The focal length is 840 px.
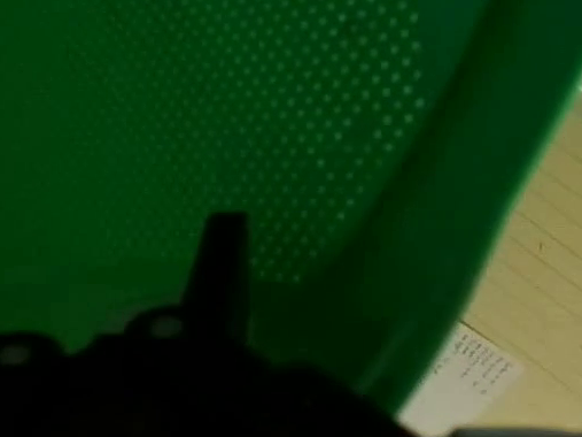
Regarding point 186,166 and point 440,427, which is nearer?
point 186,166

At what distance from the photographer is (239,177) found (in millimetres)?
164

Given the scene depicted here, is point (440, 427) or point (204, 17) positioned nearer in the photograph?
point (204, 17)

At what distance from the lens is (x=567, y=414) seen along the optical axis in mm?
2256

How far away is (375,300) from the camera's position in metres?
0.150

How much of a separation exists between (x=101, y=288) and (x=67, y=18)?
60 millimetres

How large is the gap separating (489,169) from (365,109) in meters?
0.025

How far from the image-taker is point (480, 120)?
134 mm

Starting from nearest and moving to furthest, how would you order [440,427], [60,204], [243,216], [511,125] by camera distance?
[511,125]
[243,216]
[60,204]
[440,427]

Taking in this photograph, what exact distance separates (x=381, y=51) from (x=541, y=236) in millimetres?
1859

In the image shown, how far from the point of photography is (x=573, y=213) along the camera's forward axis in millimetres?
1836

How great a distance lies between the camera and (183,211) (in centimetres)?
17.4

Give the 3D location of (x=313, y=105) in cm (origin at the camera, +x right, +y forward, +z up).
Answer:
(0.4, 15.2, 2.1)

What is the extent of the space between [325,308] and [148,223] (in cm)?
4.6

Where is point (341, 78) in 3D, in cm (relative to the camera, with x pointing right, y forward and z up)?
(0.9, 14.8, 2.5)

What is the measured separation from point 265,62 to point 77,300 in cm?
7.5

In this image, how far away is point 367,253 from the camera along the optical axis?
0.150 meters

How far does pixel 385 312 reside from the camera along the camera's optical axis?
0.149 meters

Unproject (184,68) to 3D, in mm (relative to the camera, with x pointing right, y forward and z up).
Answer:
(-21, 167, 30)

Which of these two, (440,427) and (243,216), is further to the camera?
(440,427)

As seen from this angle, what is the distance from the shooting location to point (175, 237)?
0.580 ft

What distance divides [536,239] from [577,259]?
0.100 meters

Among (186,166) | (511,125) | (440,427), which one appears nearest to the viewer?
(511,125)
